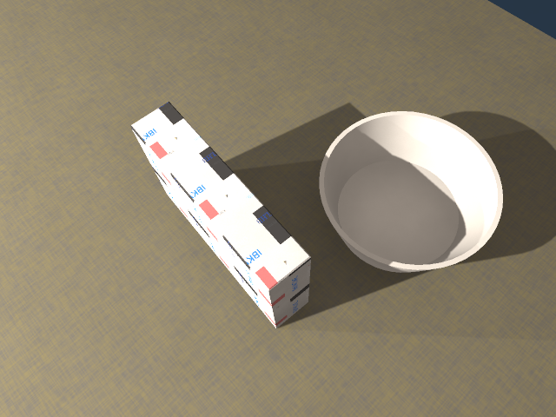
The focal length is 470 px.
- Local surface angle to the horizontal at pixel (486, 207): 74 deg
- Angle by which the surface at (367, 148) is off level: 73 deg
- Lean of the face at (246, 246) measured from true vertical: 90 deg
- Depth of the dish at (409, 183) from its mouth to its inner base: 48 mm
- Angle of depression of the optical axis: 64 deg
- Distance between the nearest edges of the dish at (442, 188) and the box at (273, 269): 40 mm
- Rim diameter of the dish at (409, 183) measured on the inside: 130 mm
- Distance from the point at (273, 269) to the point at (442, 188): 202 mm
